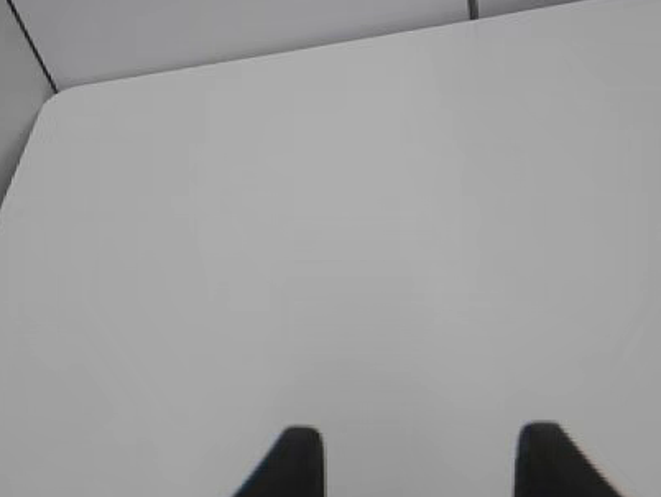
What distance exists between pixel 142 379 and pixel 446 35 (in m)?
0.399

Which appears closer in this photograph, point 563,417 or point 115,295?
point 563,417

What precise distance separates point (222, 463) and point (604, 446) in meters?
0.195

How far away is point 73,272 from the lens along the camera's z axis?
1.848 feet

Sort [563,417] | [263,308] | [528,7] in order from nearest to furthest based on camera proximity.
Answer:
[563,417]
[263,308]
[528,7]

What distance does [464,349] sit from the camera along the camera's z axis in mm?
450

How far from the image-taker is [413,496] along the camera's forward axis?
0.392m

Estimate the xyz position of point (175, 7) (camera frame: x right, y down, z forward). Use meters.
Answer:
(-0.134, -0.210, 0.721)

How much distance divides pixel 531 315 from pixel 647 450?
102 mm

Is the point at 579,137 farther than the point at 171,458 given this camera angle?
Yes

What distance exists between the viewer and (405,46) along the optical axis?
0.698 meters

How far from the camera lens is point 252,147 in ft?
2.072

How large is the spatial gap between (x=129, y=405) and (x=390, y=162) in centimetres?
24.7

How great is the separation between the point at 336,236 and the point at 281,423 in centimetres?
14.6

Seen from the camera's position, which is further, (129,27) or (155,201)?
(129,27)

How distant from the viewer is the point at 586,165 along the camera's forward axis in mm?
542

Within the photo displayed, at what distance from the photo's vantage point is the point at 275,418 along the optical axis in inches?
17.41

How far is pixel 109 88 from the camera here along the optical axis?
738 mm

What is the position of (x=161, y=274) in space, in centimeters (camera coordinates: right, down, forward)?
(-11.0, 1.7, 54.5)

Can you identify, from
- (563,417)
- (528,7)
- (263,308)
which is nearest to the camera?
(563,417)

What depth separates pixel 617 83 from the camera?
1.977ft

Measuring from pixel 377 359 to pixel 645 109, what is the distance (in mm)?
285

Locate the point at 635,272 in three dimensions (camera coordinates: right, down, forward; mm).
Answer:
(180, 14, 465)
